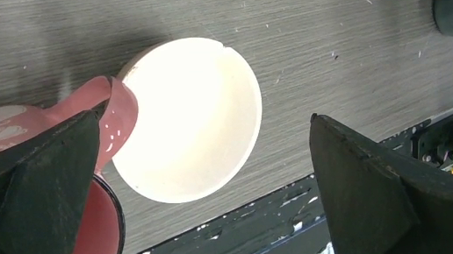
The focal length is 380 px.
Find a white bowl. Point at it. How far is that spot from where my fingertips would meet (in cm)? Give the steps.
Where the fingertips would meet: at (203, 119), depth ~ 14.9 cm
White bowl: at (190, 79), depth ~ 29.7 cm
Ahead = object depth - fingertip depth = 29.7 - 14.9 = 14.8 cm
Right of the fingertips ~ -1.3 cm
Down from the fingertips ~ -1.3 cm
Total distance = sqrt(ahead**2 + right**2 + down**2) = sqrt(14.8**2 + (-1.3)**2 + (-1.3)**2) = 14.9 cm
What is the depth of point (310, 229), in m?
0.43
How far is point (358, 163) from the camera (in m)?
0.10
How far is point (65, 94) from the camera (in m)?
0.28
